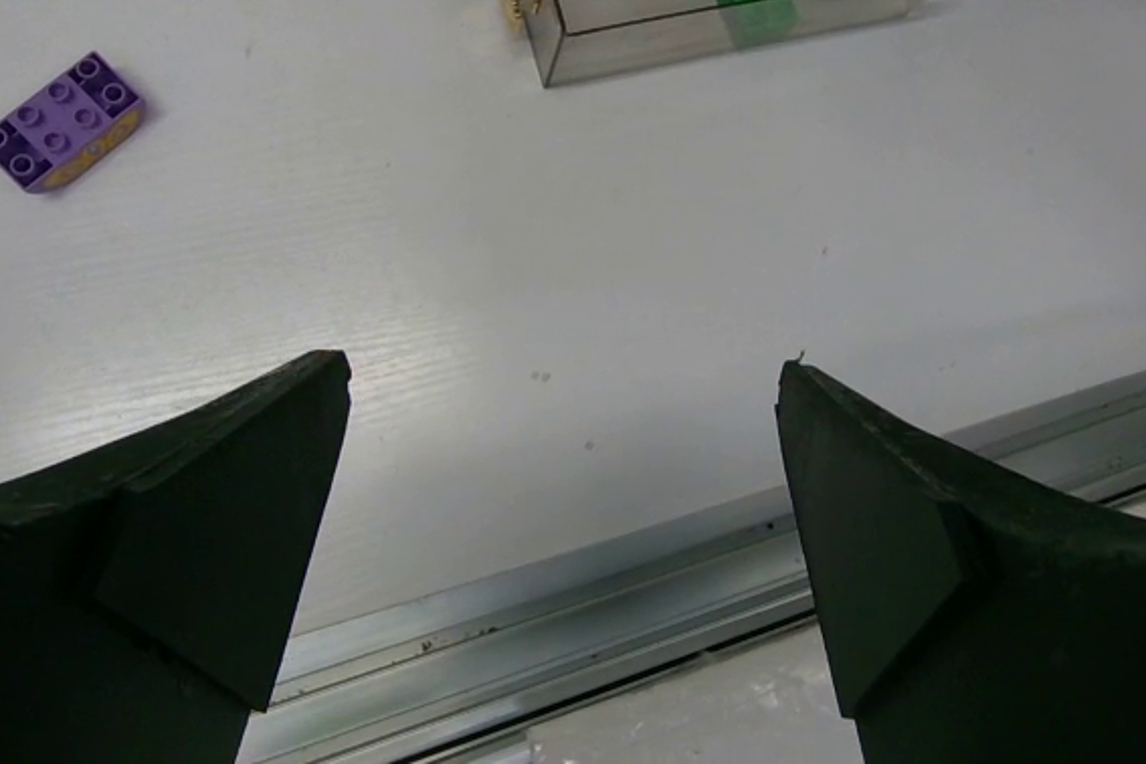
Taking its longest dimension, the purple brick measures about 61 millimeters.
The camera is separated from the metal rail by 382 millimeters.
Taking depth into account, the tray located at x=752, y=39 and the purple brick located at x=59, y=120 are 333 millimeters apart.
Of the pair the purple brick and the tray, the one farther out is the tray.
